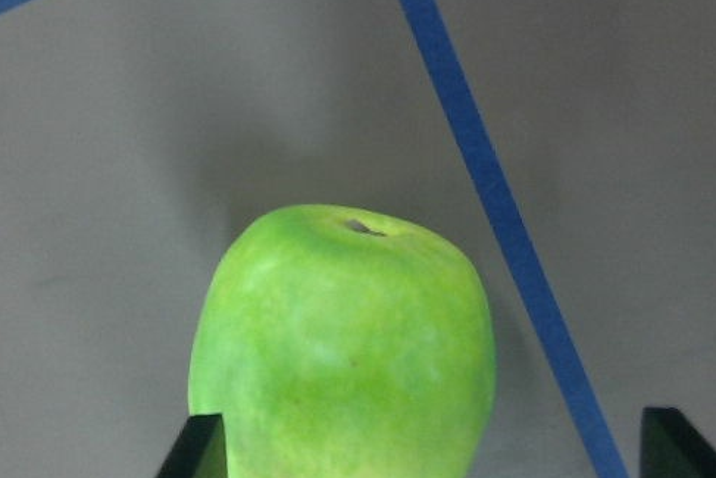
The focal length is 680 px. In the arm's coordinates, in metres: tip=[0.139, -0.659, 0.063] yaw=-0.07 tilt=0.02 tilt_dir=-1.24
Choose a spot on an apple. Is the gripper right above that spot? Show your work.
Apple: at (344, 359)
Spot straight below the gripper: (428, 426)
Offset right in the image ≈ -0.019 m
Offset up in the image ≈ 0.018 m
Image right, in the arm's axes = (cos(yaw), sin(yaw)) = (cos(-0.07), sin(-0.07)) = (0.998, -0.070)
Image up, in the arm's axes = (-sin(yaw), cos(yaw)) = (0.070, 0.998)
Move = offset right · image right + offset up · image up = -0.019 · (0.998, -0.070) + 0.018 · (0.070, 0.998) = (-0.018, 0.019) m
New position = tip + move = (0.139, -0.659) + (-0.018, 0.019) = (0.121, -0.640) m
Distance to move = √((-0.018)² + 0.019²) = 0.026 m
Lined up (within 0.02 m)? 0.026 ≥ 0.02, so no
